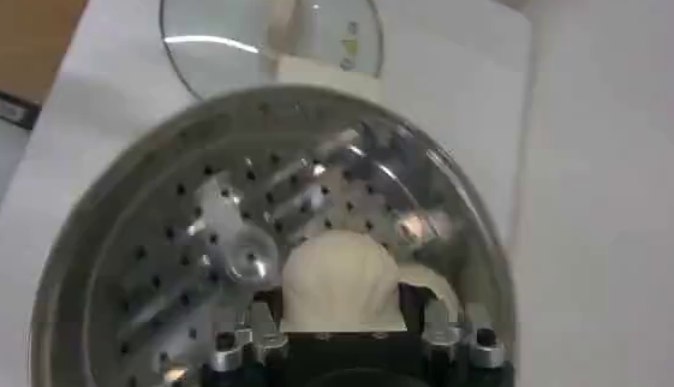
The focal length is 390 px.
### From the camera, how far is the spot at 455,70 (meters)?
0.581

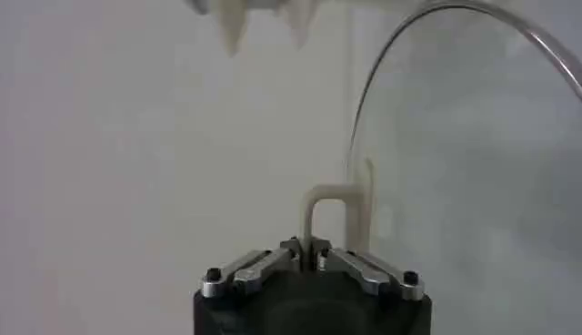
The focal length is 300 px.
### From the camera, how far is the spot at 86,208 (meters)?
0.584

